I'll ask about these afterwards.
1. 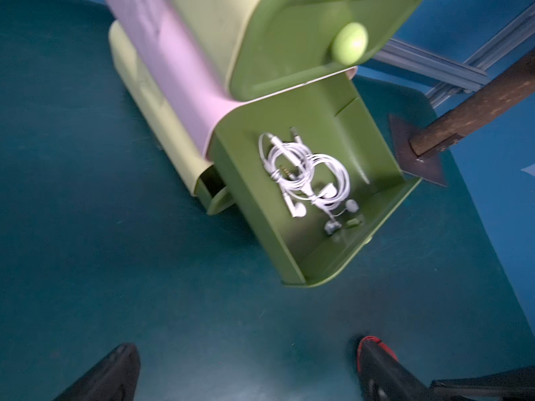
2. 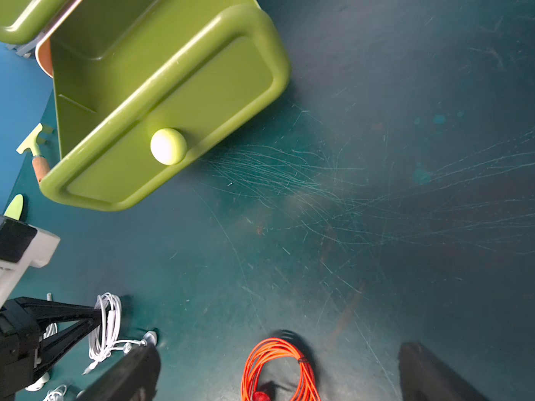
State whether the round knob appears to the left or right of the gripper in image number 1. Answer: Right
